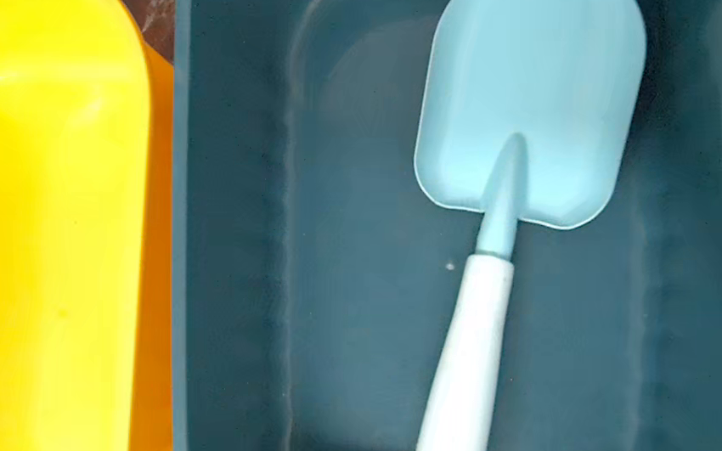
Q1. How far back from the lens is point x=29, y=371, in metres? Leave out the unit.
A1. 0.272

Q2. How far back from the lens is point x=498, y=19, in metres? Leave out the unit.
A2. 0.214

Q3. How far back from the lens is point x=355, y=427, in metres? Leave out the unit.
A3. 0.229

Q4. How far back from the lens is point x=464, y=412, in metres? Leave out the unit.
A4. 0.194

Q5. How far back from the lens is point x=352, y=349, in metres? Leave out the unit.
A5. 0.233

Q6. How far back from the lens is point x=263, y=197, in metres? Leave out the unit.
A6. 0.232

